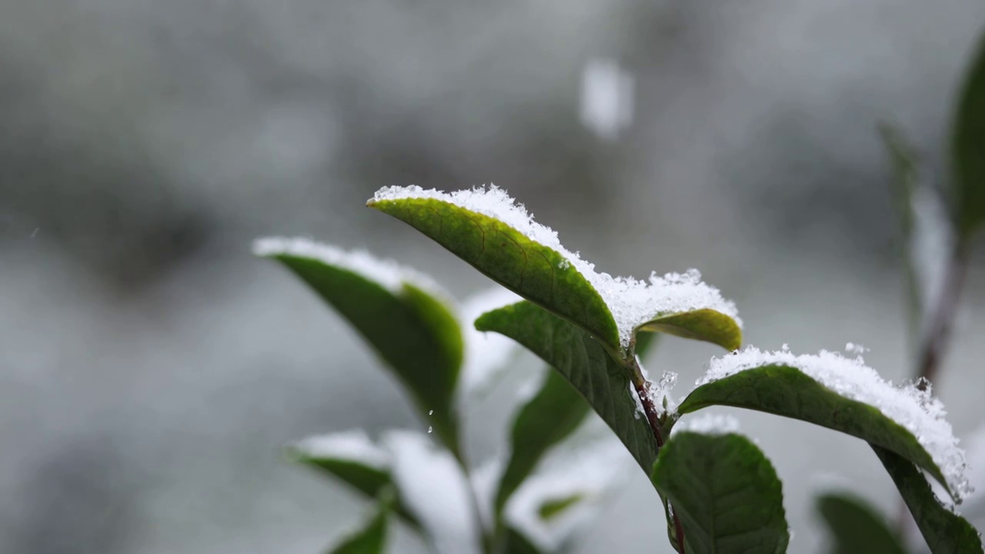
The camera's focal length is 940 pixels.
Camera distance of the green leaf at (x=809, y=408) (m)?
approximately 0.160 m
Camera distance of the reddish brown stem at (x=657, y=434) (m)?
approximately 0.168 m
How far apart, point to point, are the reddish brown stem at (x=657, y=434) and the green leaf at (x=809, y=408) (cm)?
approximately 2.7 cm
